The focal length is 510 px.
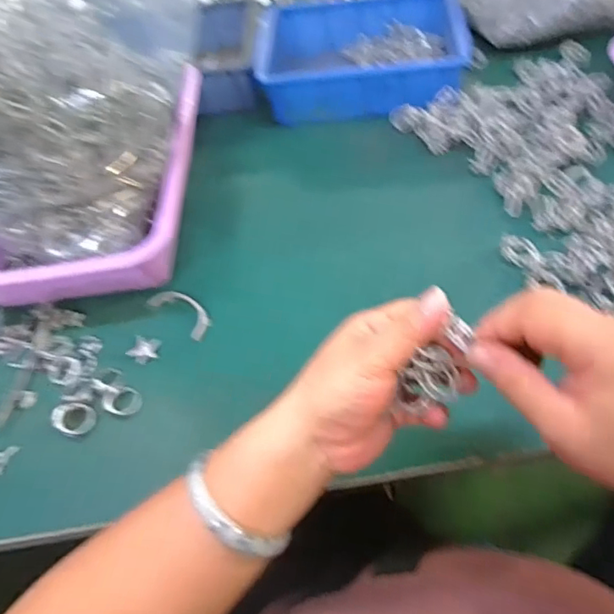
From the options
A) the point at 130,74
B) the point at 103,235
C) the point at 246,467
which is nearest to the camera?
the point at 246,467

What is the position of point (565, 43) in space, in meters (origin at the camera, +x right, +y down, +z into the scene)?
(0.325, -0.331, 0.578)

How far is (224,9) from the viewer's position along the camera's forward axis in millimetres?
675

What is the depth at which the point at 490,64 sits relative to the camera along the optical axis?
0.594 metres

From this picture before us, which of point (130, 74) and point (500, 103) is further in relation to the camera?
point (500, 103)

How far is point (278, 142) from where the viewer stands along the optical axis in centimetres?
60.6

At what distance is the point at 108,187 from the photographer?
44.2 cm

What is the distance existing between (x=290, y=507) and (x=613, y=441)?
164 mm

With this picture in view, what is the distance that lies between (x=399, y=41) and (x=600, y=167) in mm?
321

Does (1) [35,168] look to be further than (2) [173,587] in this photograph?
Yes

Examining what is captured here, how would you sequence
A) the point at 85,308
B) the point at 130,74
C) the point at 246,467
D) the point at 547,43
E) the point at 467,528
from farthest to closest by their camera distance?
the point at 467,528
the point at 547,43
the point at 85,308
the point at 130,74
the point at 246,467

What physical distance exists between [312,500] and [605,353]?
0.172m

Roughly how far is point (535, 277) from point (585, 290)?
4.1 cm

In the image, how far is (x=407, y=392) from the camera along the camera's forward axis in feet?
1.041

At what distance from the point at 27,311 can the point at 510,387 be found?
44.1 centimetres

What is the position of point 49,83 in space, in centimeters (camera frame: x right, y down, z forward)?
(-17.9, -15.9, 35.8)

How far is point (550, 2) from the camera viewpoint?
1.814 ft

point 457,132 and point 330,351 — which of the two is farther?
point 457,132

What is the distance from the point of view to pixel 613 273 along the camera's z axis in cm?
40.6

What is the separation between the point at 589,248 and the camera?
413mm

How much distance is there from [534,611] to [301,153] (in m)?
0.479

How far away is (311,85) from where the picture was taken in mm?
570

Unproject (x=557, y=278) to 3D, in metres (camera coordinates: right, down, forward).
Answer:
(0.217, -0.026, 0.423)
